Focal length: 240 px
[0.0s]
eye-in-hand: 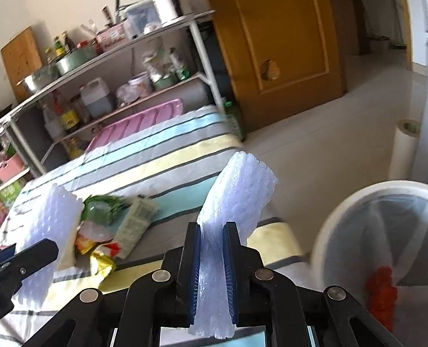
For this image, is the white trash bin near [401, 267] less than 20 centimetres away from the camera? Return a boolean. False
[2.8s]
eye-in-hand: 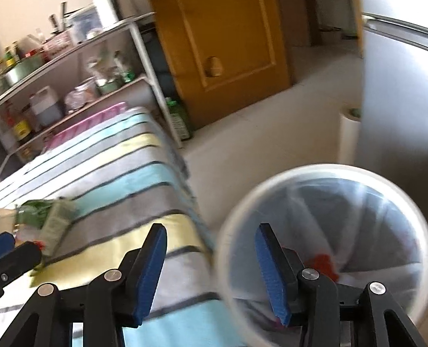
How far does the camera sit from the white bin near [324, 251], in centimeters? 34
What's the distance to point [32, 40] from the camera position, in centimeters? 89
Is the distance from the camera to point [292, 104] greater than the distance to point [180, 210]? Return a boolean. True
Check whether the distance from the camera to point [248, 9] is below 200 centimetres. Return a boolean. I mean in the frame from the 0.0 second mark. True
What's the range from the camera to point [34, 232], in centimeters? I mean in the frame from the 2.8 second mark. 25
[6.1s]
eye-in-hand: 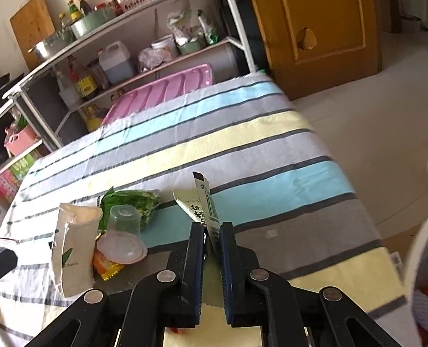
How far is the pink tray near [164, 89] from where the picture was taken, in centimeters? 101
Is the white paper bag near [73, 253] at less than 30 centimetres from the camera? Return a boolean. True
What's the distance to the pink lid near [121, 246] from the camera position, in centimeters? 19
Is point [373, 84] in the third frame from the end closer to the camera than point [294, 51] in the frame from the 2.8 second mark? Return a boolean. True
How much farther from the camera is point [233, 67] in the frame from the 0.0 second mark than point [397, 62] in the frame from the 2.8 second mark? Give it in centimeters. 79
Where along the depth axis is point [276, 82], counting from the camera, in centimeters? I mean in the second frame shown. 143
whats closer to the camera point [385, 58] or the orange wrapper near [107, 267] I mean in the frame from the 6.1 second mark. orange wrapper near [107, 267]
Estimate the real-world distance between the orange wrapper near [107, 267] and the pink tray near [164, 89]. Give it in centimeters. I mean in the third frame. 96
